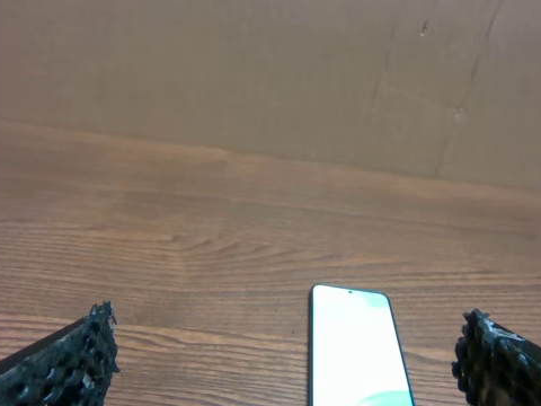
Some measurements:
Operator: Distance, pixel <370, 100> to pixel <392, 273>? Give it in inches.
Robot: ~12 inches
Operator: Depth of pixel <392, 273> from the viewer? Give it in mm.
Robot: ~389 millimeters
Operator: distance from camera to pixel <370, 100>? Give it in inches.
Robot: ~23 inches
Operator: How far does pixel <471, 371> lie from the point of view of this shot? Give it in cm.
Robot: ~9 centimeters
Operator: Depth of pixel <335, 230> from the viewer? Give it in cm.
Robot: ~45 centimeters
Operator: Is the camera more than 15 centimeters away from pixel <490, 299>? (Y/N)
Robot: Y
